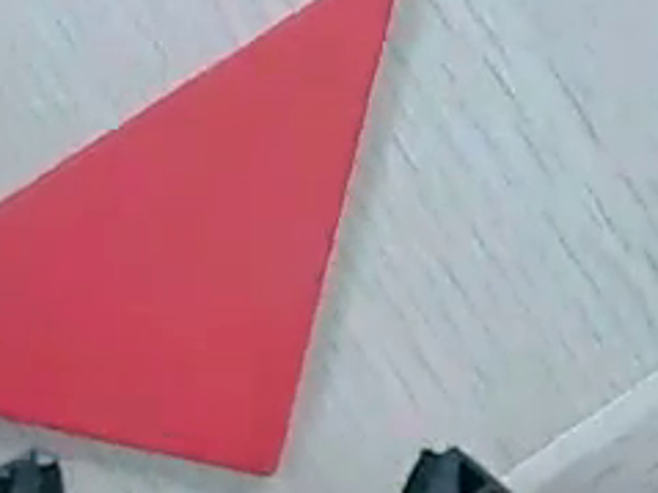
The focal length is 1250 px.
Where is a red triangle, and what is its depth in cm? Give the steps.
Position in the image: (125, 254)
Edges: (79, 151), (279, 461)
Size in the image = sqrt((279 - 79)**2 + (461 - 151)**2) = 369 px
Actual size ~ 4.9 cm
Distance = focal length * actual size / size in the image = 1250 * 4.9 / 369 = 16.6 cm
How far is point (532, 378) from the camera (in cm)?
16.8
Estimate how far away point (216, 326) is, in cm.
16.7
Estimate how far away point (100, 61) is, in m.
0.16
